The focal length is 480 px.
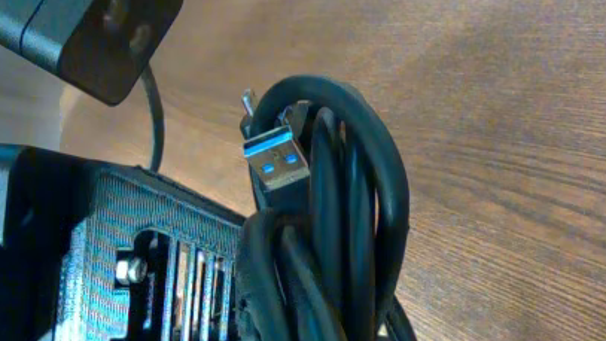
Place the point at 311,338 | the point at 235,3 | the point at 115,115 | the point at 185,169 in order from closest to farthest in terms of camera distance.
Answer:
the point at 311,338 < the point at 185,169 < the point at 235,3 < the point at 115,115

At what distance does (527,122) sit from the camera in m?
0.24

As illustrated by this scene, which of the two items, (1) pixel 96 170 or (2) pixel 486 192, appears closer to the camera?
(1) pixel 96 170

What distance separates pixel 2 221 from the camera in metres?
0.09

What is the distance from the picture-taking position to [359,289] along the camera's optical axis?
0.249 ft

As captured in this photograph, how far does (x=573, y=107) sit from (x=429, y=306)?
12.1 cm

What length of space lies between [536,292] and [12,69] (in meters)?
0.22

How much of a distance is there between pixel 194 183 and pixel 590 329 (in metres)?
0.35

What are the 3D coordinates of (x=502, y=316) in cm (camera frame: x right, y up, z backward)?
(9.0, -6.6, -20.8)

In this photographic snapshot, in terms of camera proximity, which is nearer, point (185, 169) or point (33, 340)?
point (33, 340)

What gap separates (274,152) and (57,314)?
0.07 metres

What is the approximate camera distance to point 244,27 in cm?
52.5

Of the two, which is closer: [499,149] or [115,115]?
[499,149]

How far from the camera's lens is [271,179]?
0.324ft

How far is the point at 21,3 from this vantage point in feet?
0.40

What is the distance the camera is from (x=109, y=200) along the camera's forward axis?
0.12m

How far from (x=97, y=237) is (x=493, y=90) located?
0.23 metres

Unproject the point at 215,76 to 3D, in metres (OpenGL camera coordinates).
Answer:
(-0.091, 0.098, -0.522)

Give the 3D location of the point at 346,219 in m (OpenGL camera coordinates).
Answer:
(0.007, -0.008, -0.081)

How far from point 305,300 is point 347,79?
31.1 cm

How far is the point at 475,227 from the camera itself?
237 millimetres

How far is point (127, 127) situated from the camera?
627 millimetres

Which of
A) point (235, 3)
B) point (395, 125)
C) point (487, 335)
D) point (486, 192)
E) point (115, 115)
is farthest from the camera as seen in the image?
point (115, 115)
